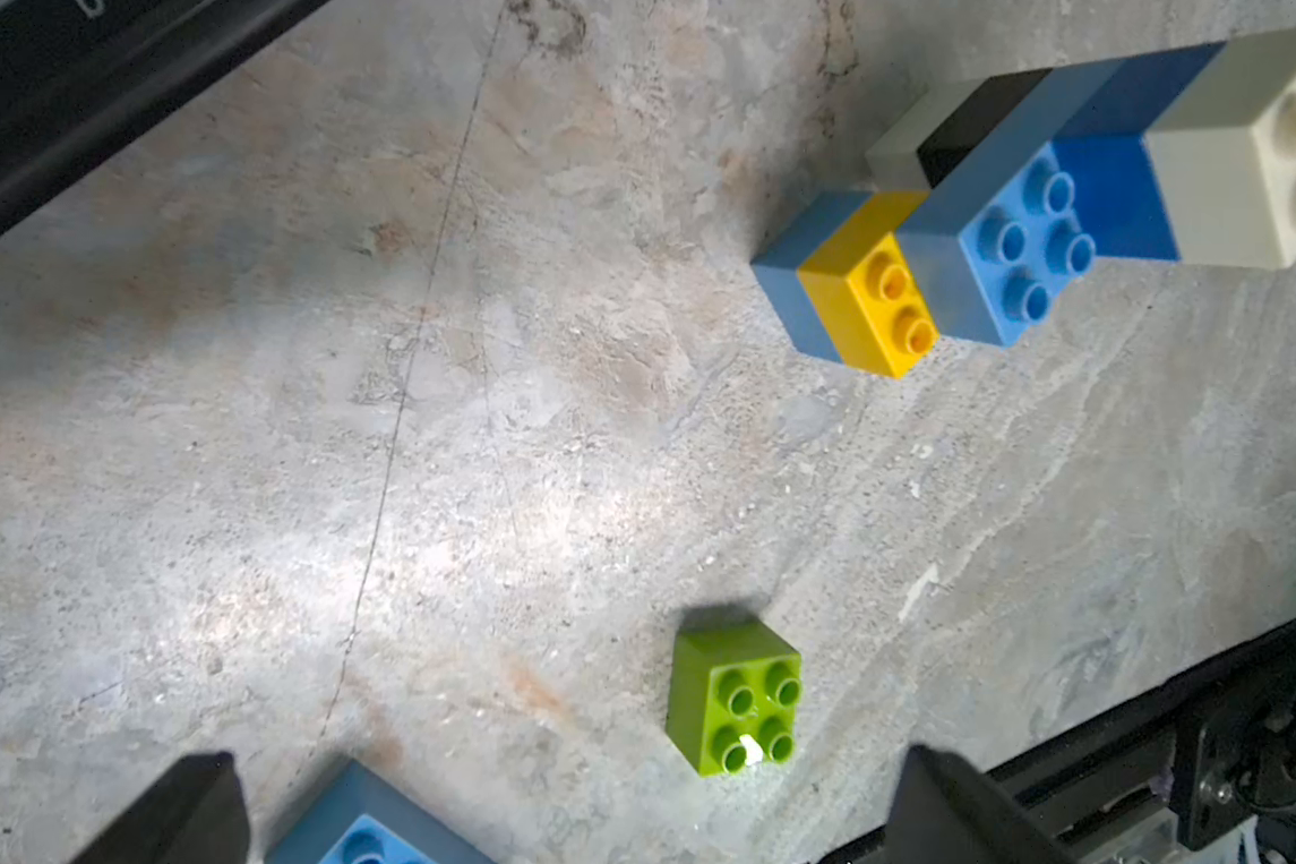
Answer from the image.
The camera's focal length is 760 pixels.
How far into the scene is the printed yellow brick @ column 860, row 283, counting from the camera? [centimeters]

18.3

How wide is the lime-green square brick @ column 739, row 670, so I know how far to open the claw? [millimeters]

36

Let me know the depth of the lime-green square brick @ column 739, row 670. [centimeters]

21.3

